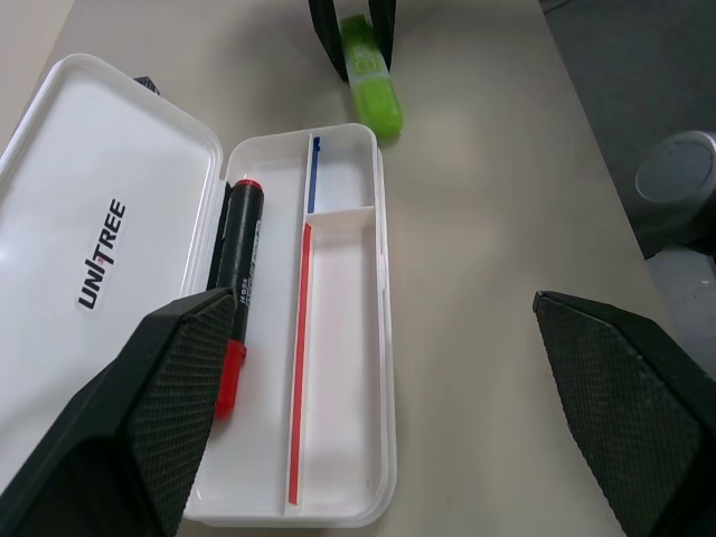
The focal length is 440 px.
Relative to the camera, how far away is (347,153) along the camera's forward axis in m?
0.242

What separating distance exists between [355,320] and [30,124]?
14.4cm

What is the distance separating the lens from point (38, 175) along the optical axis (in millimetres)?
150

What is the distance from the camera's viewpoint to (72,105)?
6.71 inches

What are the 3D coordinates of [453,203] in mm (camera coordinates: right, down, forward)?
(49, -34, 225)

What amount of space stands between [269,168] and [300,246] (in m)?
0.057

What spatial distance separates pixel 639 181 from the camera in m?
0.370

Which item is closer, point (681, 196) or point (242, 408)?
point (242, 408)

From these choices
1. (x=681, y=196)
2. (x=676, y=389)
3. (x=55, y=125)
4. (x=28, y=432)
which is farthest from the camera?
(x=681, y=196)

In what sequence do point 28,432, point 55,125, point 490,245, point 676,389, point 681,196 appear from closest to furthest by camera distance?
point 676,389 < point 28,432 < point 55,125 < point 490,245 < point 681,196

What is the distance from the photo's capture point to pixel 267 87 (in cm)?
29.4

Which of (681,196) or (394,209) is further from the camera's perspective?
(681,196)

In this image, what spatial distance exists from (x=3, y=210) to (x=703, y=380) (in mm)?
183

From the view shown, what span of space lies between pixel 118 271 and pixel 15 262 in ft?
0.110

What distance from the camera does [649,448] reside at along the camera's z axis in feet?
0.210

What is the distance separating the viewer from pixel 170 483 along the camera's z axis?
6.8 centimetres

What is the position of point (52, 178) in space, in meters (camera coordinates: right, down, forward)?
(-0.108, -0.032, 0.154)

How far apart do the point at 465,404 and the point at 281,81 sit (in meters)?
0.235

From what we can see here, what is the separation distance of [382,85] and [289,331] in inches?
5.70

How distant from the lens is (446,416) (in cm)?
17.7

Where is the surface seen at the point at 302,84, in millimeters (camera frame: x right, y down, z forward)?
(-37, -122, 288)

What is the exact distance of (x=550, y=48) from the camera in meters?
0.262

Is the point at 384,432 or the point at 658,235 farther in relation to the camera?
the point at 658,235
